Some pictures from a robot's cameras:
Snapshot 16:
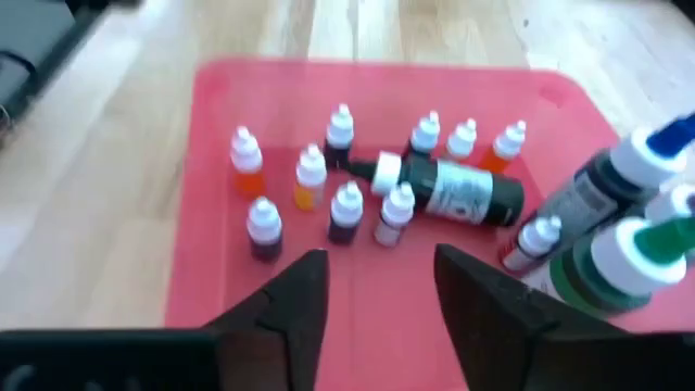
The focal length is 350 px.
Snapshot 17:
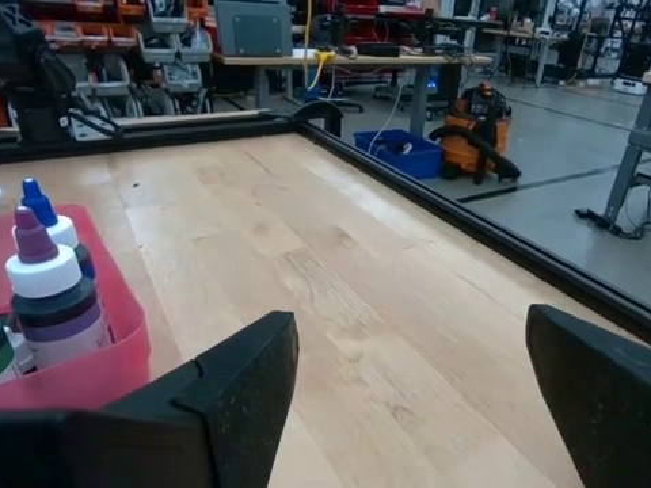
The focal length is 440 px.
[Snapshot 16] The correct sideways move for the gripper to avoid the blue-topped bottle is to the left.
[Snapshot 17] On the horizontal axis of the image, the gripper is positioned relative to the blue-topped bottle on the right.
